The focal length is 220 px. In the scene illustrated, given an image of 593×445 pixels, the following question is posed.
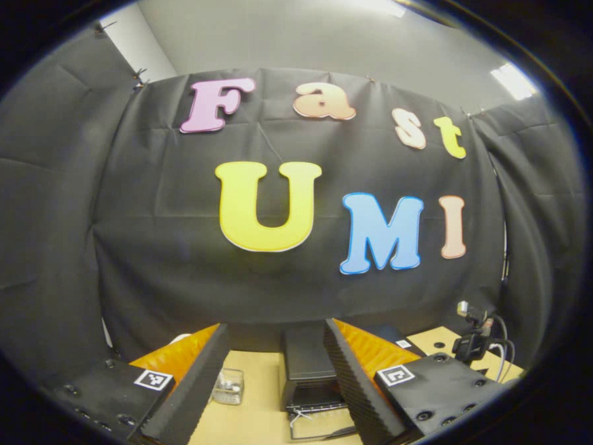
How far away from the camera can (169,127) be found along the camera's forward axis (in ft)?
2.204

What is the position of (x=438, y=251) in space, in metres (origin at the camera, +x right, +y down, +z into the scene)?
(0.635, 0.135, 0.777)

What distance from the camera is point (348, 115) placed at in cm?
75.9

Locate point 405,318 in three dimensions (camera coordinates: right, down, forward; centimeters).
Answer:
(48.1, 45.3, 73.1)

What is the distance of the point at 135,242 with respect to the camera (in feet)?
1.969

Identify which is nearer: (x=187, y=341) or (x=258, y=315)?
(x=187, y=341)

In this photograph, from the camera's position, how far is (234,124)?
715 millimetres

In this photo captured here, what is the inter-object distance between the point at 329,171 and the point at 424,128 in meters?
0.633

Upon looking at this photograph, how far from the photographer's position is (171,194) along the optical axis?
650 millimetres

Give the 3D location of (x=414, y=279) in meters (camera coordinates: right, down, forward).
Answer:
(0.493, 0.254, 0.746)

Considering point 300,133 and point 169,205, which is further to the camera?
point 300,133

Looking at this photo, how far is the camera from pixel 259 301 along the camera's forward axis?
0.669 meters

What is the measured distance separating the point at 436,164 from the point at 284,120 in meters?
0.726

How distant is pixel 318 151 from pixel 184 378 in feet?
2.578

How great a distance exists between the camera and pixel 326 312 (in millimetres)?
701

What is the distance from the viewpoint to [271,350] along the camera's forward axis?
672 mm

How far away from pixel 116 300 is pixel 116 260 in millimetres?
199

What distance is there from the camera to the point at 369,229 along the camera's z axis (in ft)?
2.425

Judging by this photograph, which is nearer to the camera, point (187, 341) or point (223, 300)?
point (187, 341)

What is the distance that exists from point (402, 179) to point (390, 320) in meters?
0.648

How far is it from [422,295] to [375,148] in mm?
722
